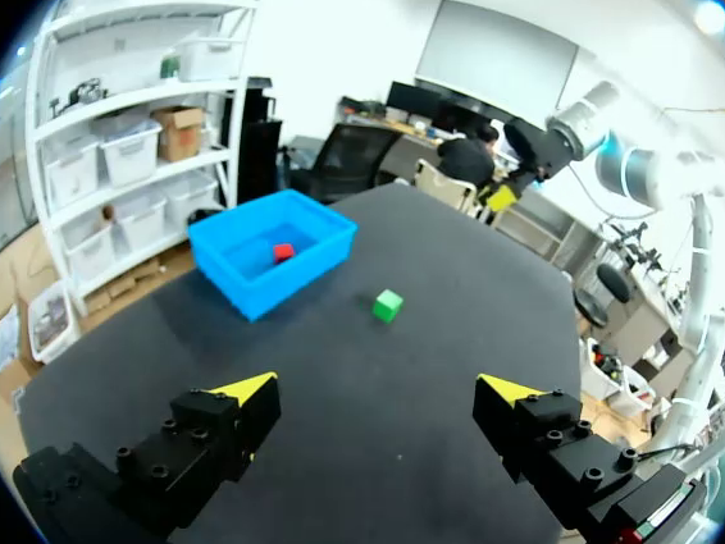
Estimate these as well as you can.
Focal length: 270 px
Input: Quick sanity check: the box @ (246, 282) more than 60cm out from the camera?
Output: no
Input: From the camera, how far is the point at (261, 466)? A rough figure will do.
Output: 20cm
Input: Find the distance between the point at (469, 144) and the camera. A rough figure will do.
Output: 174cm
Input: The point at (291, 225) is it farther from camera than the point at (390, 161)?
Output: no
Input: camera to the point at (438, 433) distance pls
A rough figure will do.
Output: 27cm
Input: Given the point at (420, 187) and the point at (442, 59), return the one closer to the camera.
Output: the point at (420, 187)
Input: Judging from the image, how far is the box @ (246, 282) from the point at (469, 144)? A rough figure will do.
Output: 197cm
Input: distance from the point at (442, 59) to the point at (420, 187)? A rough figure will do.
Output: 224cm
